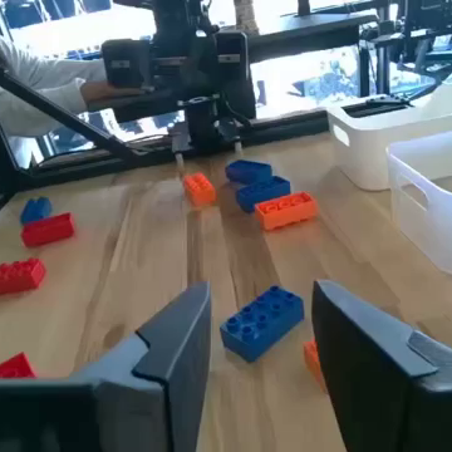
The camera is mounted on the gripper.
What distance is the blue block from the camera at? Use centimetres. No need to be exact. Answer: 31 cm
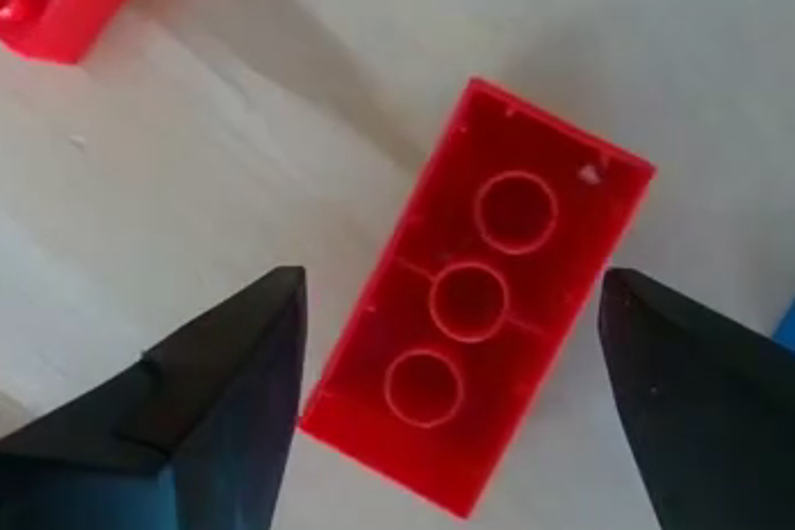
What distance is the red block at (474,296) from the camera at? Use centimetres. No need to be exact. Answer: 12 cm
